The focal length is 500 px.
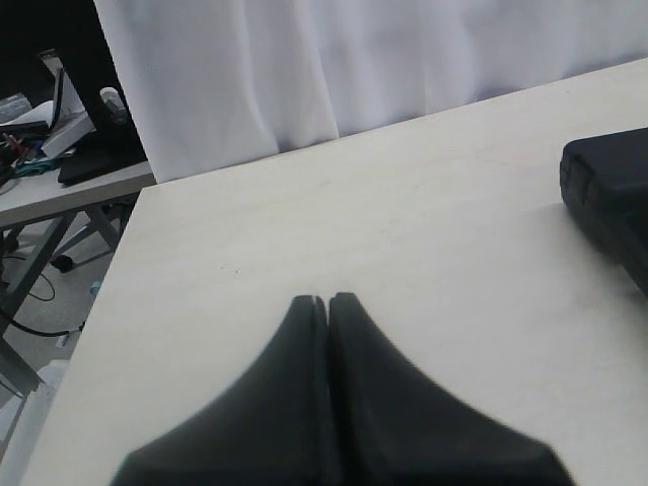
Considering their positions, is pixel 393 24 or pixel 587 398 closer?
pixel 587 398

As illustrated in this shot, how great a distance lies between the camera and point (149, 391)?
379 mm

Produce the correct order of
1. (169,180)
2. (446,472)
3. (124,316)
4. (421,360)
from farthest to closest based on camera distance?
(169,180) → (124,316) → (421,360) → (446,472)

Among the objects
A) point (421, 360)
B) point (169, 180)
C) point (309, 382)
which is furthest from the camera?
point (169, 180)

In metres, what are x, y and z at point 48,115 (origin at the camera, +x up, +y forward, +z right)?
(0.250, 0.971, -0.538)

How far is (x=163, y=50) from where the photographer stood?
587mm

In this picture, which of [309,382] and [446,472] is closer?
[446,472]

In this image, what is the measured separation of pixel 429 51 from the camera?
25.27 inches

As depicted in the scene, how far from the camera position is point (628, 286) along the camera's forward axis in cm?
35.6

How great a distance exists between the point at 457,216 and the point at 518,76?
32.8cm

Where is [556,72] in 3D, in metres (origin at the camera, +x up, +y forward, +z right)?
(0.235, 0.686, 0.320)

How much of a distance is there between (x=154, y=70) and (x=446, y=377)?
19.36 inches

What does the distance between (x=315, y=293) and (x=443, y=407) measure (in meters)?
0.359

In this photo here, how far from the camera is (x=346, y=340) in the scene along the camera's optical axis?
9.2cm

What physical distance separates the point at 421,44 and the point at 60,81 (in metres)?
0.672

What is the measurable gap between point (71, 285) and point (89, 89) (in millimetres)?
1289

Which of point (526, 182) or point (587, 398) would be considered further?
point (526, 182)

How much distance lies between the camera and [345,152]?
63.9 centimetres

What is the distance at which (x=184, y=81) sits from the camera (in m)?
0.610

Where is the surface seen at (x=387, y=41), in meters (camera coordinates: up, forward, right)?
(0.258, 0.630, 0.082)

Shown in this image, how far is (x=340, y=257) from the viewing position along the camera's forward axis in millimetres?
460

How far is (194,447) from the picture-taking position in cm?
5.8

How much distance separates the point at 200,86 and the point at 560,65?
19.09 inches
